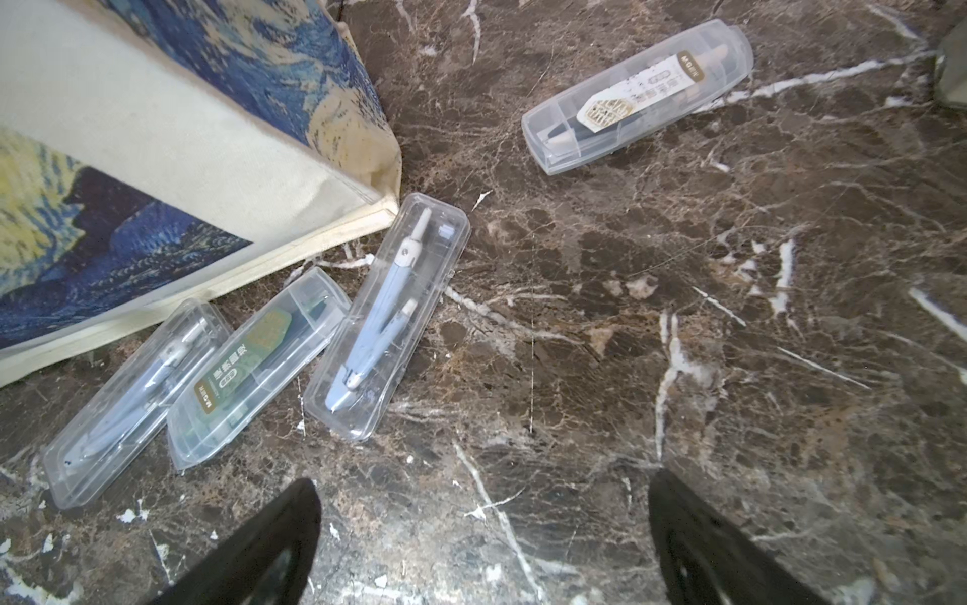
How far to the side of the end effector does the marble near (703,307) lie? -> right 11.8 centimetres
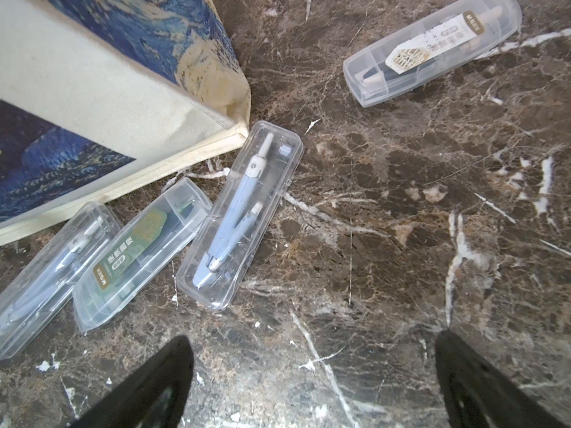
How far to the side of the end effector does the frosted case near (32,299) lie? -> left 24.0 centimetres
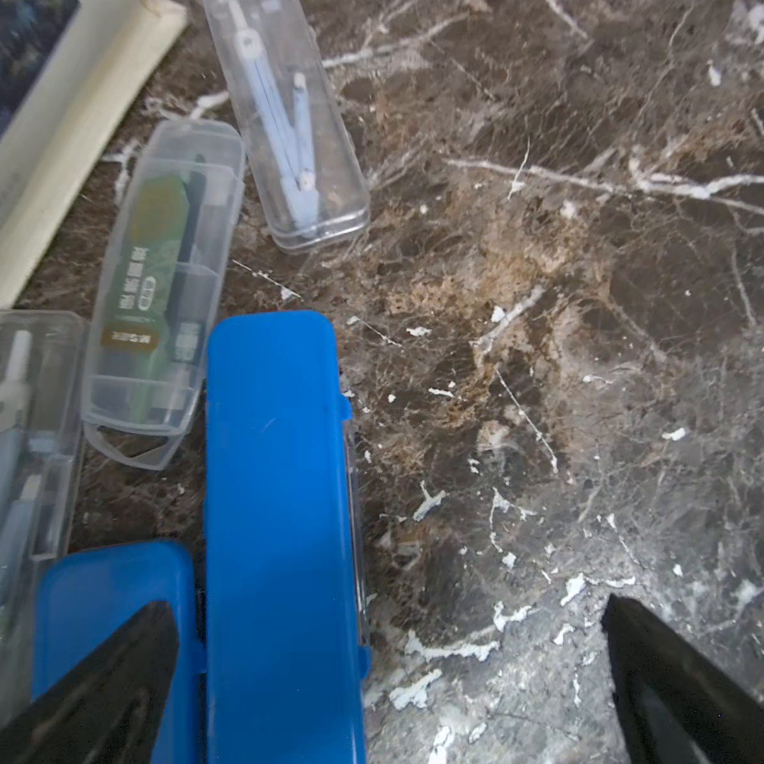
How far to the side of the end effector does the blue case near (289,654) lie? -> left 3.3 centimetres
